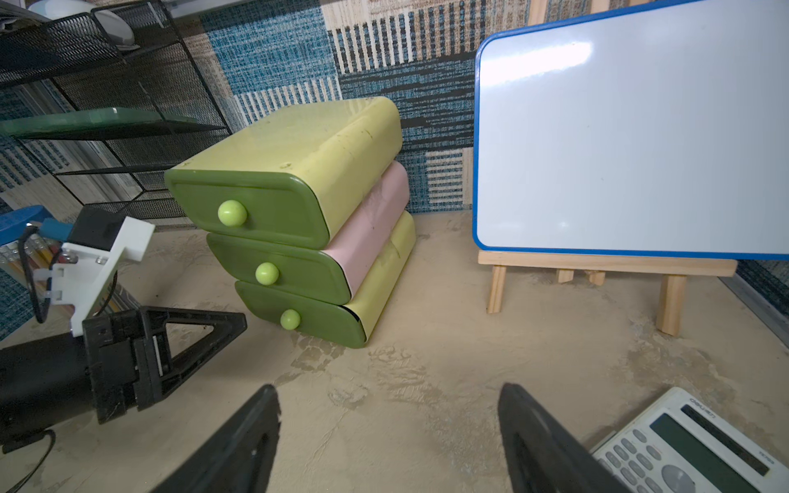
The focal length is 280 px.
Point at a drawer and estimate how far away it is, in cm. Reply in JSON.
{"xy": [277, 185], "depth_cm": 23.2}
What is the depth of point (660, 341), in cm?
30.3
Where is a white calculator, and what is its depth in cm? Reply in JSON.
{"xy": [678, 450], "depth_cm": 22.4}
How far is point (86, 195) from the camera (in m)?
0.64
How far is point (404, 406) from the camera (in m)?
0.30
